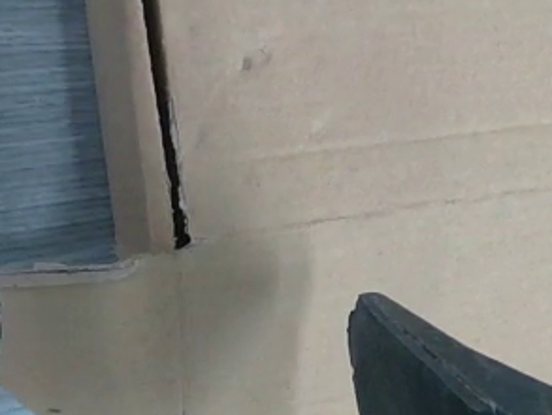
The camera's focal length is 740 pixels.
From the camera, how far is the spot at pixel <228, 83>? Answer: In camera coordinates, the spot at pixel <228, 83> has a depth of 16.8 centimeters.
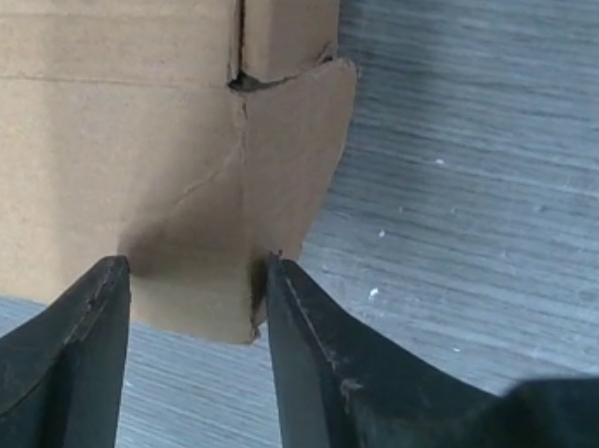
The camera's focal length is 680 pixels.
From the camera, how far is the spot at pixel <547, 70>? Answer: In camera coordinates, the spot at pixel <547, 70> has a depth of 17.1 centimeters.
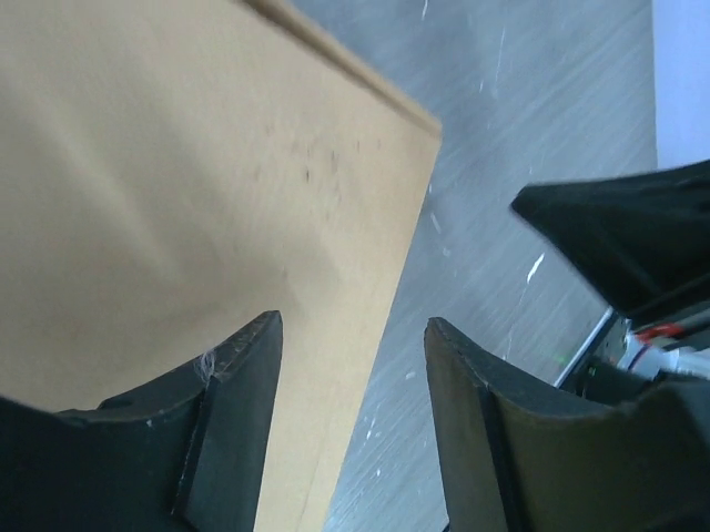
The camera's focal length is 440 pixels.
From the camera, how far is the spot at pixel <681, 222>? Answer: In camera coordinates, the spot at pixel <681, 222> has a depth of 17.6 centimeters.
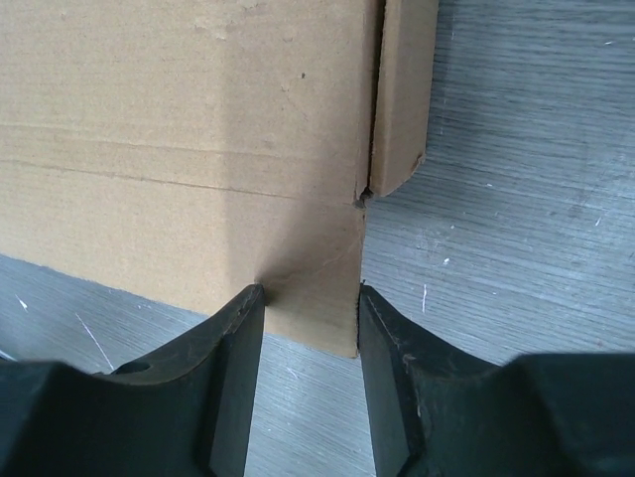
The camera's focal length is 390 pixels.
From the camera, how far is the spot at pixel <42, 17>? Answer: In camera coordinates, the spot at pixel <42, 17> has a depth of 15.3 centimeters.
